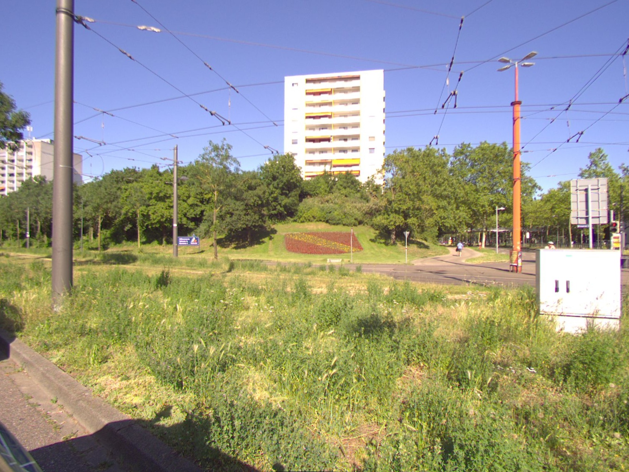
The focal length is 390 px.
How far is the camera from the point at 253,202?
43188 mm

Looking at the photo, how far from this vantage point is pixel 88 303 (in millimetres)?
7019

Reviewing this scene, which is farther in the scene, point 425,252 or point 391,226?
point 425,252

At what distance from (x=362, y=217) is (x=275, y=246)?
530 inches

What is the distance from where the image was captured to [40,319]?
6.27 meters

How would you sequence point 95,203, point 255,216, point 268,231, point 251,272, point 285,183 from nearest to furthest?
point 251,272 < point 95,203 < point 255,216 < point 268,231 < point 285,183

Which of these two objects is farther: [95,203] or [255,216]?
[255,216]

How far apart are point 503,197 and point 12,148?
7272 centimetres

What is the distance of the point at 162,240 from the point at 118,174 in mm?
14788

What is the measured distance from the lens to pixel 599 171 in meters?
53.0

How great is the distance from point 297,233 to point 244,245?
7.30m

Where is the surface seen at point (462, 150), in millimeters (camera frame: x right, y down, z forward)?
(27463, -15517, 73642)

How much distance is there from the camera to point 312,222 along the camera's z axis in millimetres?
54463

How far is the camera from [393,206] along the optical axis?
145 feet

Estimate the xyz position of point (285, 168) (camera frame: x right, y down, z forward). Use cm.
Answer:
(-391, -878, 5240)

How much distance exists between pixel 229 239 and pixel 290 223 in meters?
8.74

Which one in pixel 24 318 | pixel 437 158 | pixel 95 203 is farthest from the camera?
pixel 437 158

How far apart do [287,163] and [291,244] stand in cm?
1177

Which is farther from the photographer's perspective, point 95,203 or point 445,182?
point 445,182

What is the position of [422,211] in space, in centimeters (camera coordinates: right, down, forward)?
(1273, -287, 4658)

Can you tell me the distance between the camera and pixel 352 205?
5641cm

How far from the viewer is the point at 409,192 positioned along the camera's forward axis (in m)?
44.2

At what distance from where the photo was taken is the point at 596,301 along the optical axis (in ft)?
21.1
